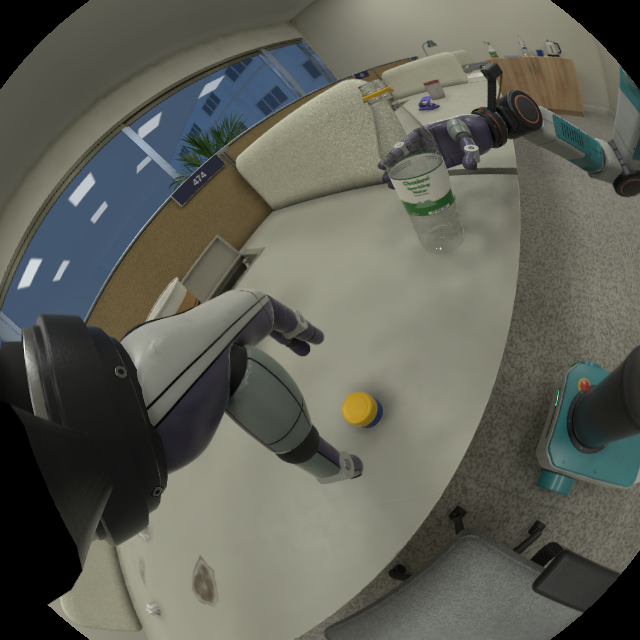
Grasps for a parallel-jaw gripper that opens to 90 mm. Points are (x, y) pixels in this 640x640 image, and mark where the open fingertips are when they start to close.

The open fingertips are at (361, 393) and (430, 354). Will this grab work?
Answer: No

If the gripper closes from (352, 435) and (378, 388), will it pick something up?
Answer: Yes

